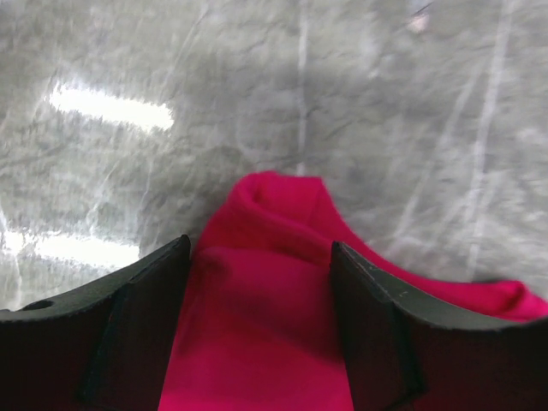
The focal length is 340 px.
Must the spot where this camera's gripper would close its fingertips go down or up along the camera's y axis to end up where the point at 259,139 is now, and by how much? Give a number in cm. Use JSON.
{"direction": "up", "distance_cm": 4.8}

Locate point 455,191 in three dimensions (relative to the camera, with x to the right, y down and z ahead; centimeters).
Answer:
(9.7, -0.9, 17.6)

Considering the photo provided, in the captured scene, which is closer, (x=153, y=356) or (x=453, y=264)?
(x=153, y=356)

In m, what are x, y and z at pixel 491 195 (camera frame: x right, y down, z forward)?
(0.119, -0.007, 0.181)

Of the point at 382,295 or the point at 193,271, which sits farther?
the point at 193,271

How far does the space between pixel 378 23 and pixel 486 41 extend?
5.7 cm

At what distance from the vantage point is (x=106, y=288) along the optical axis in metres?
0.089

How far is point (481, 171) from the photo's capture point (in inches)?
6.96

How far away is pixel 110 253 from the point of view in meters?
0.151

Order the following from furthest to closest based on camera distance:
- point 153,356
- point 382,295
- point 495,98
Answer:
point 495,98, point 153,356, point 382,295

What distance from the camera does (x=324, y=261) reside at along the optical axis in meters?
0.149

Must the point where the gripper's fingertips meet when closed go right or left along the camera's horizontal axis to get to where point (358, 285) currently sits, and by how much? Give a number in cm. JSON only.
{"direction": "right", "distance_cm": 3.2}

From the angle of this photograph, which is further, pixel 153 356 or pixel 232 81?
pixel 232 81

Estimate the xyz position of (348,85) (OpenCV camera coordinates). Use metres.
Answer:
(0.035, -0.056, 0.152)

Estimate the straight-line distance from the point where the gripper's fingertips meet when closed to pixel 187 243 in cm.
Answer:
3.2

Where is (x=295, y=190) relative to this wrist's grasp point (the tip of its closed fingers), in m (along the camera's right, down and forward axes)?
(0.016, -0.025, 0.003)

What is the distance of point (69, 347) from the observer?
0.211ft

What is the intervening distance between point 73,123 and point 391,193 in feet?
0.486

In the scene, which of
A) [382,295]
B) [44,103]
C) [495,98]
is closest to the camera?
[382,295]

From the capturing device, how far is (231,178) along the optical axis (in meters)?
0.153

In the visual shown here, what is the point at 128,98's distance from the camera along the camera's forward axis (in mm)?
137

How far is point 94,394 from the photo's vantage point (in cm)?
7.5

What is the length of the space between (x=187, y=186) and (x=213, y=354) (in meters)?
0.072

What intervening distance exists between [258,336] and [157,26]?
5.18 inches

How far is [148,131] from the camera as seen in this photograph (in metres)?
0.141

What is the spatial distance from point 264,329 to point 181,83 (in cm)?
10.7

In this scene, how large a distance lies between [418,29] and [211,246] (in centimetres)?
13.5
